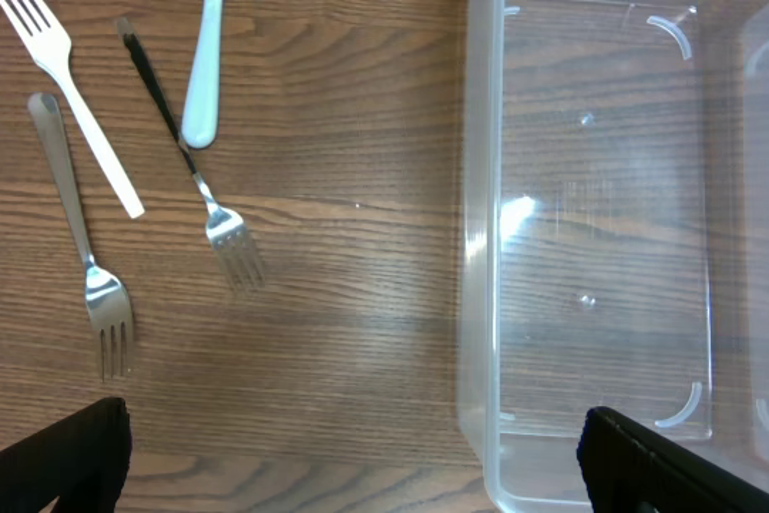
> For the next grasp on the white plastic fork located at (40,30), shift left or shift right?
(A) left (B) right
(A)
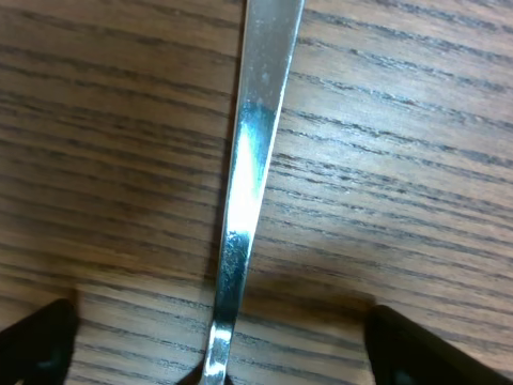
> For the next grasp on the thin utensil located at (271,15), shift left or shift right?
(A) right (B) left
(A)
